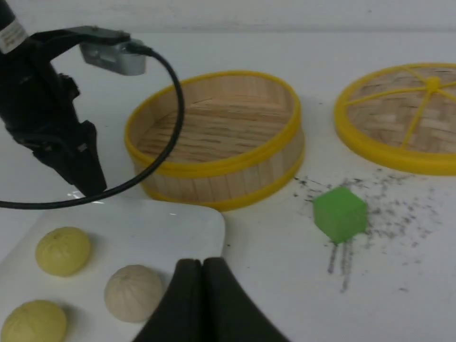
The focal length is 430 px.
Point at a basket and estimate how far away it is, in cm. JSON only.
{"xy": [234, 160], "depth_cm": 43.7}
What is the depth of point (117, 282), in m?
0.372
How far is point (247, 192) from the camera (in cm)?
46.4
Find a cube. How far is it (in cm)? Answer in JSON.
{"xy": [339, 208], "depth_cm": 39.4}
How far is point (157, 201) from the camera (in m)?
0.481
